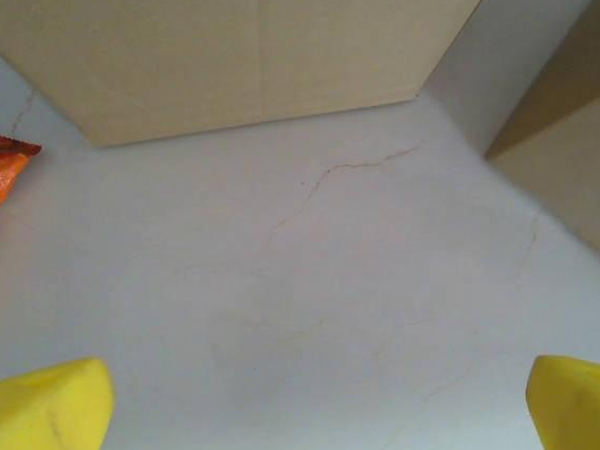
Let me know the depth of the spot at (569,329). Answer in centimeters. 28.8 cm
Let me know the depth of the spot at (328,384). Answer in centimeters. 27.1 cm
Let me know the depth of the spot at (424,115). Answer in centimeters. 30.7 cm
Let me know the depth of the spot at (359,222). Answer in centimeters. 29.0 cm
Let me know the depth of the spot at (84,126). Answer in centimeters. 24.8 cm
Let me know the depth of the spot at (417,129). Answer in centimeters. 30.5 cm
